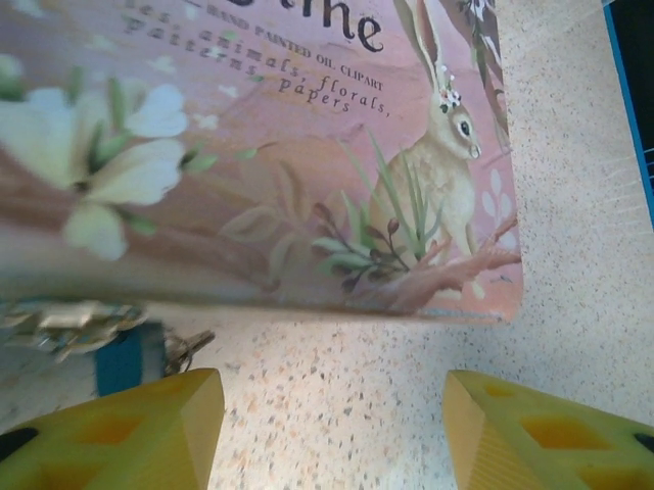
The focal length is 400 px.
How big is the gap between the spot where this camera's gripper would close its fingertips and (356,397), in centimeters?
9.8

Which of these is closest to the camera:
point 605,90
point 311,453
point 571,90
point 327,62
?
point 327,62

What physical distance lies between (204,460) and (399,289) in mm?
56

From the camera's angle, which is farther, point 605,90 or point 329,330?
point 605,90

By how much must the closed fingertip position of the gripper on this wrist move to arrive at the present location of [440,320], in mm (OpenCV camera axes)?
(28, -15, 9)

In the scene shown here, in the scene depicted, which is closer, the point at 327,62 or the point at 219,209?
the point at 219,209

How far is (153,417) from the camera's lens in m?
0.068

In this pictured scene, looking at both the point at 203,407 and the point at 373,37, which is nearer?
the point at 203,407

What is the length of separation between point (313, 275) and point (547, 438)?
0.052m

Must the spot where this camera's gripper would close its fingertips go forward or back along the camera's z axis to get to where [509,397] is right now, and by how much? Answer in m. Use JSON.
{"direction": "back", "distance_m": 0.018}

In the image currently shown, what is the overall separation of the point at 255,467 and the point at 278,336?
0.050m

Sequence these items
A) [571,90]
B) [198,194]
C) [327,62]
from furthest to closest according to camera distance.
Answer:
[571,90] → [327,62] → [198,194]

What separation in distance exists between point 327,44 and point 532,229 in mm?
269

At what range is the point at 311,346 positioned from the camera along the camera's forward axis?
175 mm

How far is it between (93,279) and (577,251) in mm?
385

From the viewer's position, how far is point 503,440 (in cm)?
6.3

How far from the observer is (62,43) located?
0.061m

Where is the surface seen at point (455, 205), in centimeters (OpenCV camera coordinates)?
(3.6, -1.1, 11.1)

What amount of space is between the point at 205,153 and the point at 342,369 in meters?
0.136

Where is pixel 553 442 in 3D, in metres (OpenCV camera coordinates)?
(0.041, 0.036, 0.071)

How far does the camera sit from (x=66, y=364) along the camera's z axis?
0.404 ft

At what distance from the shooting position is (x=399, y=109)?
10.5cm

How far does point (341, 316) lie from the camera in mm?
85

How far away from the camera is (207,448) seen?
8.5 cm

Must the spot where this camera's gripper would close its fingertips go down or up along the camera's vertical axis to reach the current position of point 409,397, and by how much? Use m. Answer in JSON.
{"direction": "down", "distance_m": 0.044}

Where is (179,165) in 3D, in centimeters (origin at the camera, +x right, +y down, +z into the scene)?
(-2.5, -1.3, 6.8)

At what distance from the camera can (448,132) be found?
116 millimetres
